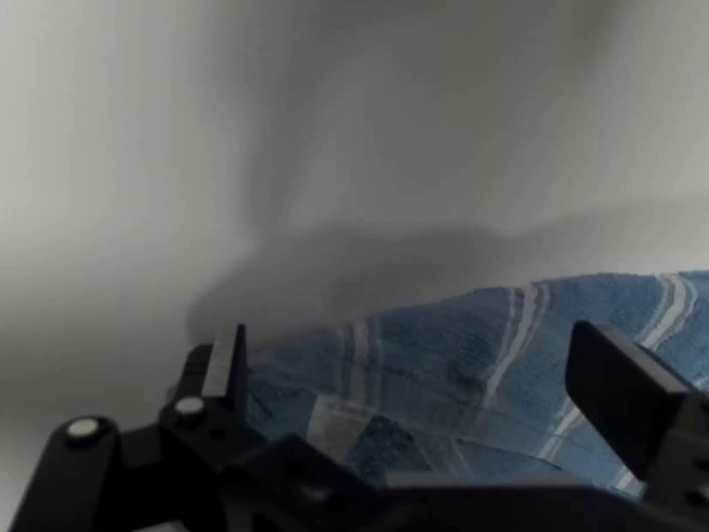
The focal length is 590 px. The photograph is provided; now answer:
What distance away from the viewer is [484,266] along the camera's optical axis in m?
0.218

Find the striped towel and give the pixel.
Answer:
(613,314)

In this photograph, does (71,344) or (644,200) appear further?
(644,200)

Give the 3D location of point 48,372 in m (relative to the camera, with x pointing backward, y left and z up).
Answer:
(-0.155, 0.085, -0.029)

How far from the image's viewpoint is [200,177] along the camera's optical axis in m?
0.162

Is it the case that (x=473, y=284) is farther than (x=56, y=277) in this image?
Yes

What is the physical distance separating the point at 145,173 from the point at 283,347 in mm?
68

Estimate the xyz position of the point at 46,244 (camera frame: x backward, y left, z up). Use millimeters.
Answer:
(-147, 81, 6)

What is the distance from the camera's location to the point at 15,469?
156mm

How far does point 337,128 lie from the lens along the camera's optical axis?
0.179m

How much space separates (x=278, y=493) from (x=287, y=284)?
0.104 metres

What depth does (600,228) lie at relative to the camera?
240mm

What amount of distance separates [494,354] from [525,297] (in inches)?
1.02

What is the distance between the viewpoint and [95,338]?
15.9cm

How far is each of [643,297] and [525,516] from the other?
0.173 metres

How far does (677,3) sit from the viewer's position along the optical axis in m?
0.230

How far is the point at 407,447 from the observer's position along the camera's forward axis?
0.213 m

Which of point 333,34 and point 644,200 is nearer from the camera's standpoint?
point 333,34
